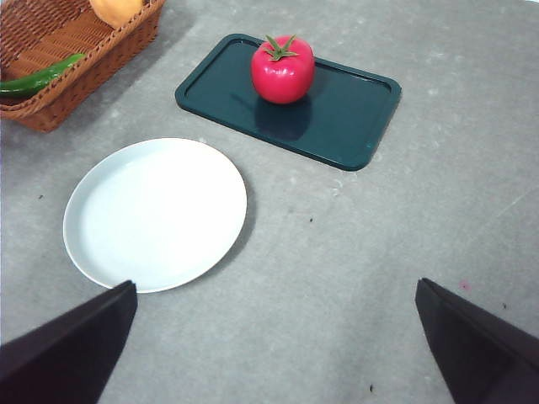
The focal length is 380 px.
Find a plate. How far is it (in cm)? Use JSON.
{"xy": [155, 215], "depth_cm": 40.2}
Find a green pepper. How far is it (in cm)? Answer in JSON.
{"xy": [39, 79], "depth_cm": 46.5}
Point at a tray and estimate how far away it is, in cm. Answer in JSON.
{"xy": [354, 119], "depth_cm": 47.4}
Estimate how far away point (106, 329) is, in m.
0.105
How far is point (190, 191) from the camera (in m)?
0.417
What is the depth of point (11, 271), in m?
0.374
